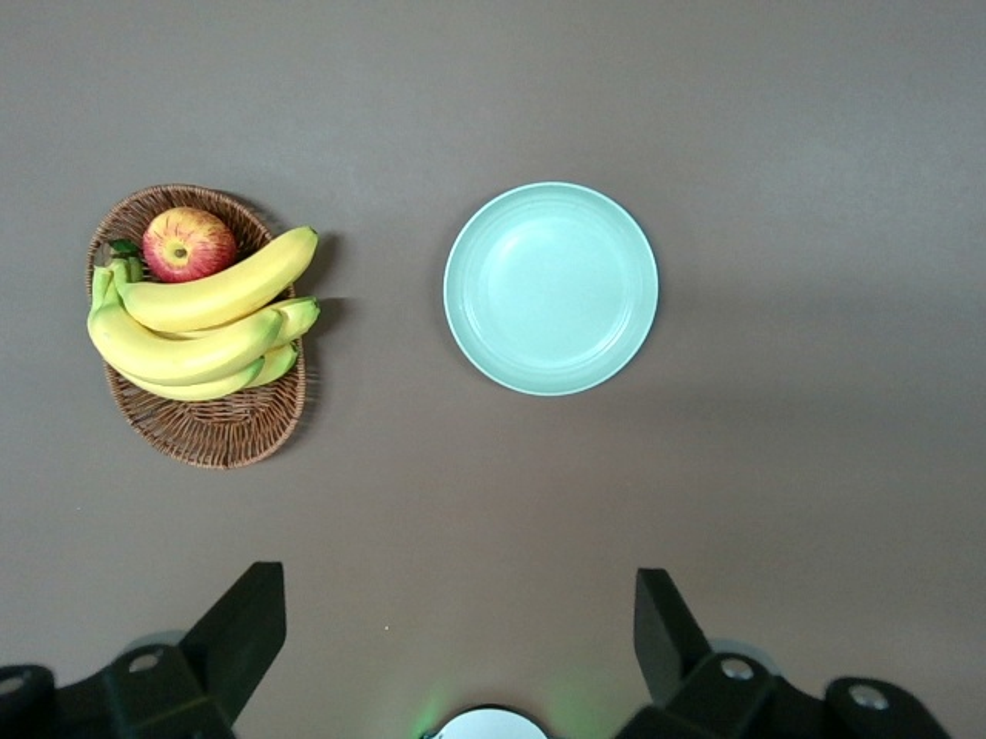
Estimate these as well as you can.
The physical width of the apple near [190, 245] comes out to 76 mm.
The physical width of the pale mint-green round plate near [552, 268] comes out to 198 mm.
